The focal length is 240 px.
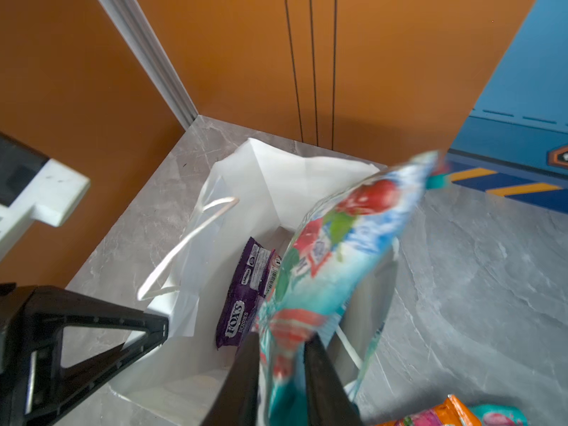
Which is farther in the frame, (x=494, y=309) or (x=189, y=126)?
(x=189, y=126)

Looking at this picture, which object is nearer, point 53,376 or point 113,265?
point 53,376

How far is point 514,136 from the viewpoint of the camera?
340mm

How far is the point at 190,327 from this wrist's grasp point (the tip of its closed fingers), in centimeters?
15.5

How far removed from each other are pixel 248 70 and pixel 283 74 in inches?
3.04

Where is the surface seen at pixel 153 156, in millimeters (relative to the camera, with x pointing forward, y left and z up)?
(616, 339, 137)

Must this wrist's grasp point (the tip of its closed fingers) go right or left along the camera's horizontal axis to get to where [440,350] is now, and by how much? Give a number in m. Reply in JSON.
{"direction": "right", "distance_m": 0.225}

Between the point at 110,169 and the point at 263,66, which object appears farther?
the point at 110,169

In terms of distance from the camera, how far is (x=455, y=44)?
0.932 feet

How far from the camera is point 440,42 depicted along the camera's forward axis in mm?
290

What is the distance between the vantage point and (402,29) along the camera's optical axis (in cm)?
29.6

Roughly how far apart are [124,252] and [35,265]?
151 millimetres

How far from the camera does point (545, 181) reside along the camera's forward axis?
0.373 m

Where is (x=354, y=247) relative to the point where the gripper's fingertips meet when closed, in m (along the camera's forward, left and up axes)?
(-0.005, -0.027, 0.037)

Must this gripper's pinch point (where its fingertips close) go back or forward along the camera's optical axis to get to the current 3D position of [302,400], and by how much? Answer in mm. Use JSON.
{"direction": "back", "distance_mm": 18}

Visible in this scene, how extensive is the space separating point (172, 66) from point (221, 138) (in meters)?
0.182

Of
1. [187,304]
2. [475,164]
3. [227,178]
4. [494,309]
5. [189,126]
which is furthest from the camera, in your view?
[189,126]

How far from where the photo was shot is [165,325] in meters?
0.182

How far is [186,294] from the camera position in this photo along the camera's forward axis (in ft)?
0.676

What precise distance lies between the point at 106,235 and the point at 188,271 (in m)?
0.474

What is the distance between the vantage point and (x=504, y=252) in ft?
1.276

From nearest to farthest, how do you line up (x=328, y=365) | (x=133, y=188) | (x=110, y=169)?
(x=328, y=365), (x=110, y=169), (x=133, y=188)

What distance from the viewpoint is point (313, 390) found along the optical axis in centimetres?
6.8

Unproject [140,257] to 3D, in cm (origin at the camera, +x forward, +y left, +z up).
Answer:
(50.5, 30.4, -8.6)

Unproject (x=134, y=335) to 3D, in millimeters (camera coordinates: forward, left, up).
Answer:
(168, 105, -80)

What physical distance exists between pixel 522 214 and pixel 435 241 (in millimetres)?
151

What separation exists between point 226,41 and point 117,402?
1.979 feet
